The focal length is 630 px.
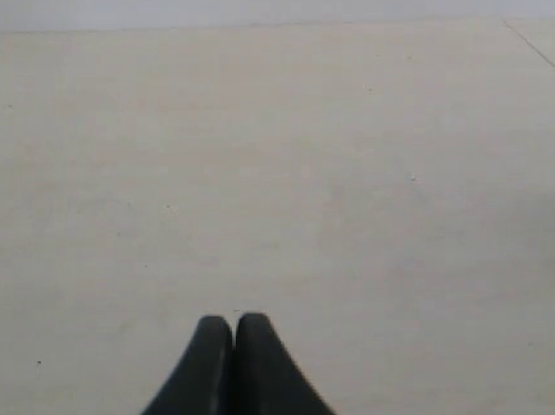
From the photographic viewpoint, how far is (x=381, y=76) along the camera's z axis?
0.59 m

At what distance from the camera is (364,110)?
21.26 inches

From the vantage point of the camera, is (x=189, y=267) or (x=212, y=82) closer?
(x=189, y=267)

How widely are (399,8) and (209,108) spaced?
276mm

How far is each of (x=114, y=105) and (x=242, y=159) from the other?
5.28 inches

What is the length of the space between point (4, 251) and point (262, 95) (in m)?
0.26

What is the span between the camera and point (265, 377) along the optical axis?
92 mm

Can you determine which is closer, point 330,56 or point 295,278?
point 295,278

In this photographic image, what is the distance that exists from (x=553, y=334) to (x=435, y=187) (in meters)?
0.14

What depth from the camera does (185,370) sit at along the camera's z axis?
0.09 meters

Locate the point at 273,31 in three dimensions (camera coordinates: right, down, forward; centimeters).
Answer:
(-0.4, -18.6, 66.5)

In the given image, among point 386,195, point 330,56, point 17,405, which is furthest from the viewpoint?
point 330,56

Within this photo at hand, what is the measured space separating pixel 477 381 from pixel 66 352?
0.21 m

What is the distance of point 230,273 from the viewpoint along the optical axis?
1.238 feet

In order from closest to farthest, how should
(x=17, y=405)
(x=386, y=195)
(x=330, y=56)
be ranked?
1. (x=17, y=405)
2. (x=386, y=195)
3. (x=330, y=56)

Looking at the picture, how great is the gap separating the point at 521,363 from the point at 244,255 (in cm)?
16.2

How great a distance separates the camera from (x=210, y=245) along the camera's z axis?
1.297 feet

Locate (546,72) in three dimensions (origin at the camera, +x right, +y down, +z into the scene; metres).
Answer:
(0.253, -0.128, 0.614)

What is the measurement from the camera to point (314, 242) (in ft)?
1.32

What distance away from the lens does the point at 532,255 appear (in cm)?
40.5

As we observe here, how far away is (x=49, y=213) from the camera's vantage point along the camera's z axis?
41.1 centimetres

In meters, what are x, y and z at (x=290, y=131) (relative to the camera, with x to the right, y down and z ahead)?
(0.010, -0.062, 0.509)

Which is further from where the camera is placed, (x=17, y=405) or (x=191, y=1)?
(x=191, y=1)
